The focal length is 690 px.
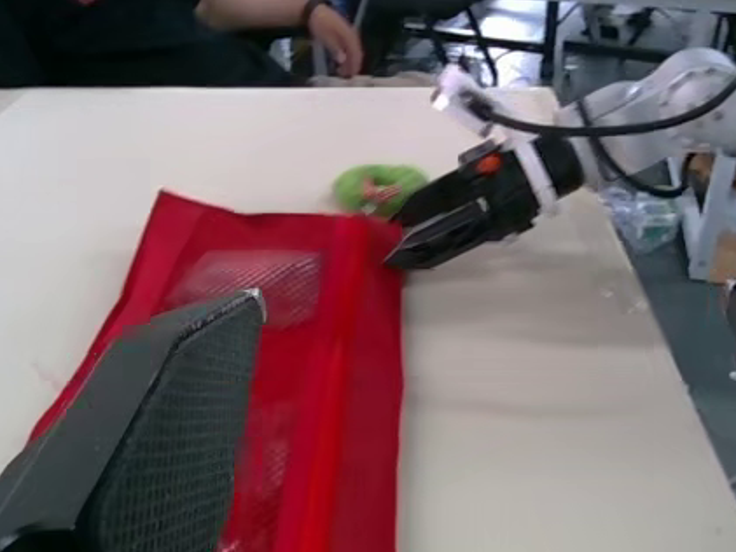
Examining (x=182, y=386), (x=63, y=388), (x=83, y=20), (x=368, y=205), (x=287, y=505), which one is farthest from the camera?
(x=83, y=20)

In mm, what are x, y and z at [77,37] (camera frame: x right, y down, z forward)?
(-378, -313, 918)

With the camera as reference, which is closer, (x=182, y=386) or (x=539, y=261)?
(x=182, y=386)

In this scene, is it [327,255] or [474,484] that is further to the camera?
[327,255]

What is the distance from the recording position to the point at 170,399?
7.4 centimetres

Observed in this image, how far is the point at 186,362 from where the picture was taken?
3.09 inches

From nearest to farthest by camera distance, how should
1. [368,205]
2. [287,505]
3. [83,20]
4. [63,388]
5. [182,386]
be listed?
1. [182,386]
2. [287,505]
3. [63,388]
4. [368,205]
5. [83,20]

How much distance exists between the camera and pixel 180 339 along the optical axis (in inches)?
3.12

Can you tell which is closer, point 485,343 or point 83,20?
point 485,343

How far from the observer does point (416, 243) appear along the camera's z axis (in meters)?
0.425

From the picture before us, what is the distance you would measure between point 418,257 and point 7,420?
236mm

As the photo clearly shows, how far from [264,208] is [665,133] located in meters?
0.284

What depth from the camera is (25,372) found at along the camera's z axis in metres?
0.387

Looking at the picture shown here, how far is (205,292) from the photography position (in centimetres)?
41.7

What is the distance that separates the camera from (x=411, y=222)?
44.1 cm

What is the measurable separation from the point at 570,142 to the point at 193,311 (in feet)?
1.200

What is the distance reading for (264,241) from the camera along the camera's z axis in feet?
1.505

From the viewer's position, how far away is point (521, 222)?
0.415m

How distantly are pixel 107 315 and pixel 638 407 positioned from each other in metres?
0.305

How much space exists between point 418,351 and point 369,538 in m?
0.122

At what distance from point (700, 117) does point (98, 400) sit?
1.310 feet

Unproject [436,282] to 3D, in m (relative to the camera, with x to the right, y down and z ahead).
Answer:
(0.044, 0.004, 0.441)

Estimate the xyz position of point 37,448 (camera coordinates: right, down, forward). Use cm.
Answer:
(-3.0, 1.6, 6.7)
